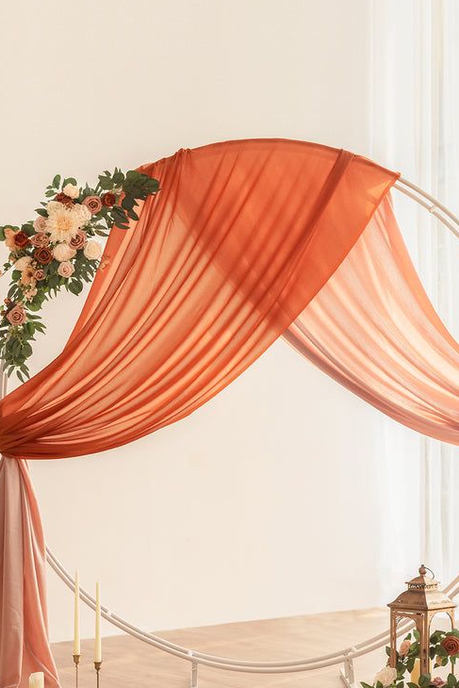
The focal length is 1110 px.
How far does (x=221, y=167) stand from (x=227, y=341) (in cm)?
66

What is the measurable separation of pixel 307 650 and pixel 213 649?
0.46 meters

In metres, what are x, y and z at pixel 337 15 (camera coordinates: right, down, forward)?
(0.68, -2.06, 7.03)

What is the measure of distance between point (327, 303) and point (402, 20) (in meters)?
3.44

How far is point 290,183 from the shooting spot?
13.7 ft

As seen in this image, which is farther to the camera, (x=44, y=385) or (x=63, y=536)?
(x=63, y=536)

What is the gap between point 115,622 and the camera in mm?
4249

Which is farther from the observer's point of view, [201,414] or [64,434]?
[201,414]

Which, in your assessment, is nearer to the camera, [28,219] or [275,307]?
[275,307]

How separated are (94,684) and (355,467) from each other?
112 inches

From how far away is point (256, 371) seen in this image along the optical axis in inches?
260

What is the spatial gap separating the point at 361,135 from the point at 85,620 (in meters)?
3.49

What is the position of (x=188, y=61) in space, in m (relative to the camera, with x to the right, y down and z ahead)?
(-0.23, -1.61, 6.41)

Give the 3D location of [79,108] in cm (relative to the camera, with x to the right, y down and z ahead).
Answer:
(-80, -125, 601)

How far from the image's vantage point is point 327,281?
4131 mm

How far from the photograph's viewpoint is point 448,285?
6632 mm

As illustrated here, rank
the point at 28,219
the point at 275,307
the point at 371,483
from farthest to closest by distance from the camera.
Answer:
1. the point at 371,483
2. the point at 28,219
3. the point at 275,307

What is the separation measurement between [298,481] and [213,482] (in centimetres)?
61

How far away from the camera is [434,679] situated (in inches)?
157

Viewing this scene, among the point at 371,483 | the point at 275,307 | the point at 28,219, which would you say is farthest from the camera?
the point at 371,483

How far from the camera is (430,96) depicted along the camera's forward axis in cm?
684

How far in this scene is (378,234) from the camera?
4254mm

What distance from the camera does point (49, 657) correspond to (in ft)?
13.7
